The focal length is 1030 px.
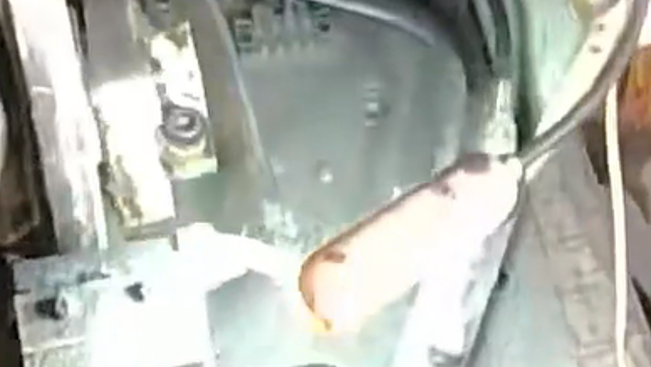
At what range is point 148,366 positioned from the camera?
309mm

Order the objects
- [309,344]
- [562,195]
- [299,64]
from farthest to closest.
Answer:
[562,195] > [299,64] > [309,344]

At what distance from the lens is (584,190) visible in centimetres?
107.4

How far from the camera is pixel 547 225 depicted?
1.066 metres

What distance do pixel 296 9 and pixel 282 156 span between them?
8.4 cm

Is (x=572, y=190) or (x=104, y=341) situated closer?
(x=104, y=341)

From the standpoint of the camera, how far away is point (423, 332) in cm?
46.1

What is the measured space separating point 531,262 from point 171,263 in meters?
0.270

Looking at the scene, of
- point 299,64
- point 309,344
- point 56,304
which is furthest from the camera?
point 299,64

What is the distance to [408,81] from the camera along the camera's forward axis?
1.828ft

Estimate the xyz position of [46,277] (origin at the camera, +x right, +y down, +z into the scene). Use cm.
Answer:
(-8.2, 2.8, 30.8)

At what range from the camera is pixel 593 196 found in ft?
3.519

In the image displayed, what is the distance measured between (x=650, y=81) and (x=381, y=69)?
3.380ft

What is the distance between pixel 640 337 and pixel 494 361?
58.3cm

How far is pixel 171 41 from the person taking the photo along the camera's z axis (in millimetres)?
539

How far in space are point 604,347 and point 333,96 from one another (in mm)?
583

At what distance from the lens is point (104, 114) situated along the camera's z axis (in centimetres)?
41.5

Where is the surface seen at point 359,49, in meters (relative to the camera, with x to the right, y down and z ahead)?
(0.019, -0.074, 0.569)

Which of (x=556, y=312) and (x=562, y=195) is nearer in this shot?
(x=556, y=312)

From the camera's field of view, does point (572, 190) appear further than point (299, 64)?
Yes

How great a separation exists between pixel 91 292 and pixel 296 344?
0.209m

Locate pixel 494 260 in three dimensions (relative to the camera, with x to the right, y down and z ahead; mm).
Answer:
(79, 36, 477)

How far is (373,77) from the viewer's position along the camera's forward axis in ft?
1.859
